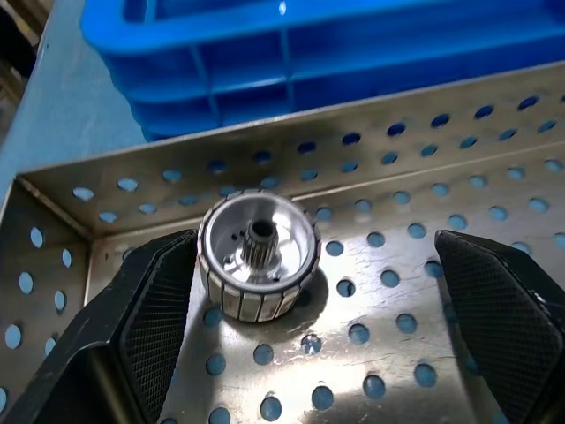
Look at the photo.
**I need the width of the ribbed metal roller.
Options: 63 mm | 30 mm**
30 mm

